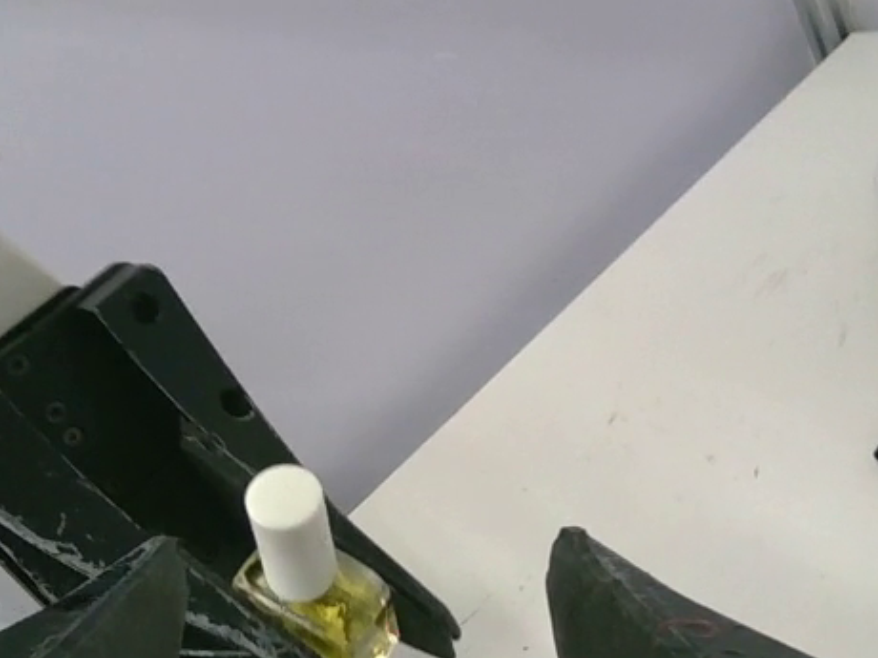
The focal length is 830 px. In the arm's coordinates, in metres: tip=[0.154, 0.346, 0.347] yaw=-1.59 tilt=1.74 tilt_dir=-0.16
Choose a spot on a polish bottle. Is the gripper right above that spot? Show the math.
Polish bottle: pixel (321, 594)
Spot straight below the gripper: below the picture
Gap right in the picture ≈ -0.027 m
Gap up in the picture ≈ 0.016 m
Picture right, in the arm's axes = (cos(yaw), sin(yaw)) = (cos(-1.59), sin(-1.59)) = (-0.019, -1.000)
Picture up, in the arm's axes = (-sin(yaw), cos(yaw)) = (1.000, -0.019)
Move = gap right · picture right + gap up · picture up = -0.027 · (-0.019, -1.000) + 0.016 · (1.000, -0.019) = (0.017, 0.027) m
Goal = tip + move = (0.154, 0.346) + (0.017, 0.027) = (0.171, 0.373) m
Length of the move = √(0.017² + 0.027²) = 0.032 m
Lined up (within 0.02 m)? 0.032 ≥ 0.02, so no
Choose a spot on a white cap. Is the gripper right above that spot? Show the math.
White cap: pixel (287, 508)
Spot straight below the gripper: below the picture
Gap right in the picture ≈ -0.015 m
Gap up in the picture ≈ 0.015 m
Picture right, in the arm's axes = (cos(yaw), sin(yaw)) = (cos(-1.59), sin(-1.59)) = (-0.019, -1.000)
Picture up, in the arm's axes = (-sin(yaw), cos(yaw)) = (1.000, -0.019)
Move = gap right · picture right + gap up · picture up = -0.015 · (-0.019, -1.000) + 0.015 · (1.000, -0.019) = (0.015, 0.015) m
Goal = tip + move = (0.154, 0.346) + (0.015, 0.015) = (0.169, 0.361) m
Length of the move = √(0.015² + 0.015²) = 0.021 m
Lined up (within 0.02 m)? 0.021 ≥ 0.02, so no
